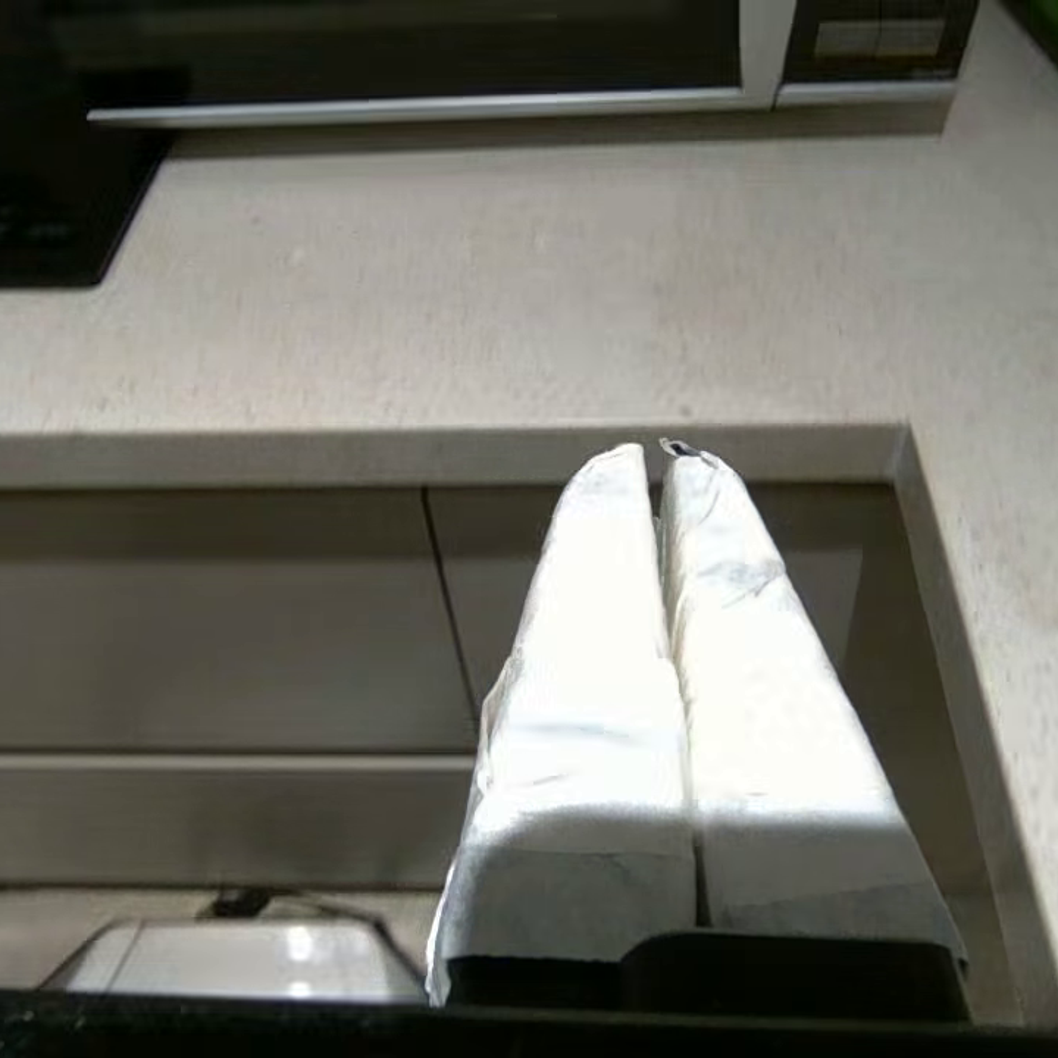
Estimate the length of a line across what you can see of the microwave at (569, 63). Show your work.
Actual span ≈ 47.2 cm
Edge pixels: (66, 63), (958, 63)
Span in pixels = 958 - 66 = 892 px
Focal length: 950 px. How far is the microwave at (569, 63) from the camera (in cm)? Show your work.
Distance = focal length * actual span / span in pixels = 950 * 47.2 / 892 = 50.3 cm
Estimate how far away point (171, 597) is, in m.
0.540
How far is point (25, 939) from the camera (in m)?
1.089
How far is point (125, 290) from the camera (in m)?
0.492
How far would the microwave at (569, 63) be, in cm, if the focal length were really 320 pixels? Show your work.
Distance = focal length * actual span / span in pixels = 320 * 47.2 / 892 = 16.9 cm
